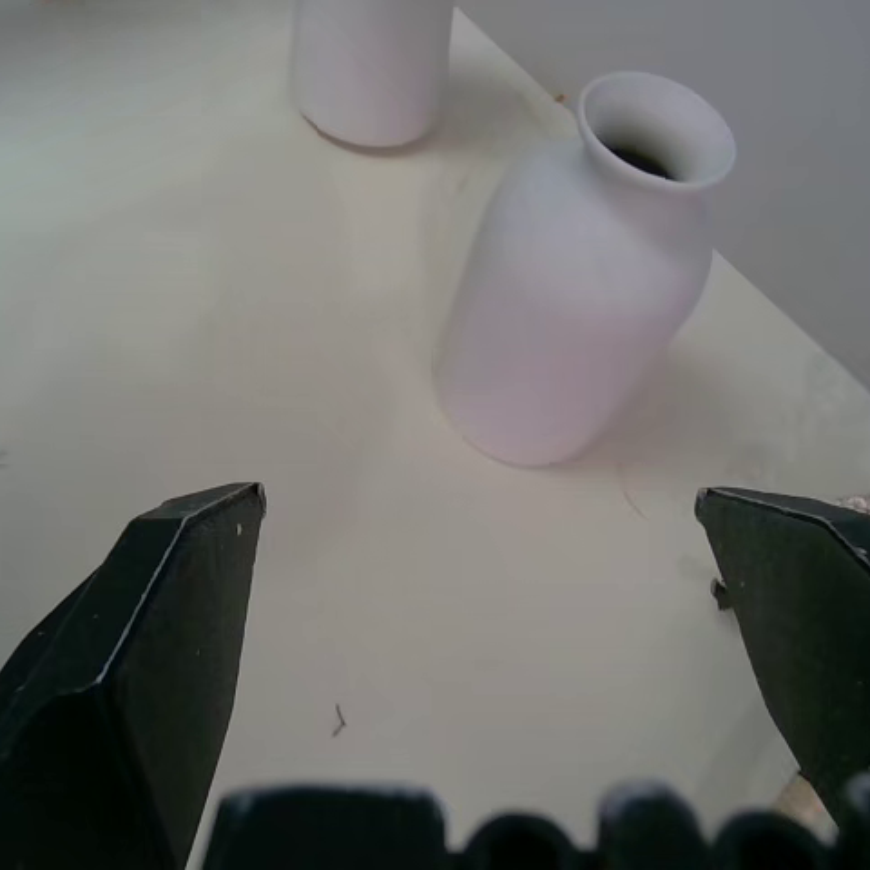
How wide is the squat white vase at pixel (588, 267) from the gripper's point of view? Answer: 2.9 in.
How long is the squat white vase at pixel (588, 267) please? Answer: 5.9 in.
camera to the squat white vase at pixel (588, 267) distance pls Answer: 8.6 in.
